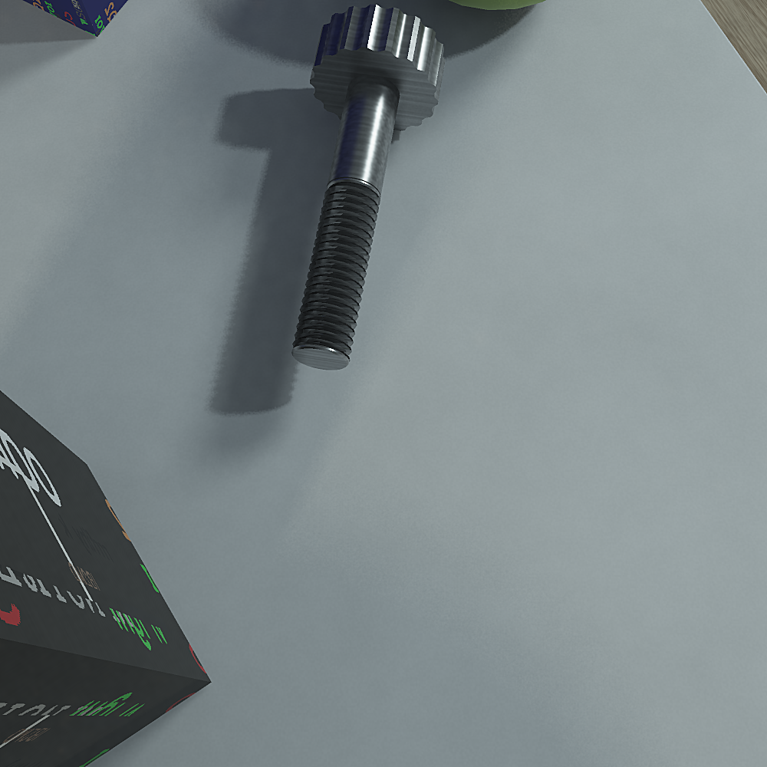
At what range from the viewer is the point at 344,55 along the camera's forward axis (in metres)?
0.260

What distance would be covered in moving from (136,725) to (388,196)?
164mm

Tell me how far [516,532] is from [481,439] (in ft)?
0.089

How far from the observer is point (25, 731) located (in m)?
0.154

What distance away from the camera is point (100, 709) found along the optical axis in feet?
0.581

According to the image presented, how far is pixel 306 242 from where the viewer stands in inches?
10.94

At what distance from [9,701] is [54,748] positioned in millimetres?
59

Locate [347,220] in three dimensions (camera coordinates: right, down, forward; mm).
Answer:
(-10, -44, 251)

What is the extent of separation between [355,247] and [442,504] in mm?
73

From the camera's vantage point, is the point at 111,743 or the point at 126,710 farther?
the point at 111,743

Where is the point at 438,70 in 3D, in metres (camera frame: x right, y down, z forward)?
(0.016, -0.090, 0.268)

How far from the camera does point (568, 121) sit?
0.293 m

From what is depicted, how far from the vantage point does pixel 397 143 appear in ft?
0.951

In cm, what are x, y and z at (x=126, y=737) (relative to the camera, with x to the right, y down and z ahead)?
(-6.3, 8.7, 22.8)

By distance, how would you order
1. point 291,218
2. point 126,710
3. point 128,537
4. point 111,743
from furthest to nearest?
point 291,218, point 128,537, point 111,743, point 126,710

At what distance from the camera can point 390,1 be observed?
309 mm

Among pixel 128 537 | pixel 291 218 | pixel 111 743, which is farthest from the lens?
pixel 291 218

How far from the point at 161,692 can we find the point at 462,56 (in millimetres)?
213

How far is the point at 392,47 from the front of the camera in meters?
0.256

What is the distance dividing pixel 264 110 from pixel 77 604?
0.623 feet

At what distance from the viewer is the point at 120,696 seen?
17.9 cm

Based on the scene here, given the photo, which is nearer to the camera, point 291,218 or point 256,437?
point 256,437

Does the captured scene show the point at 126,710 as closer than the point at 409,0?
Yes
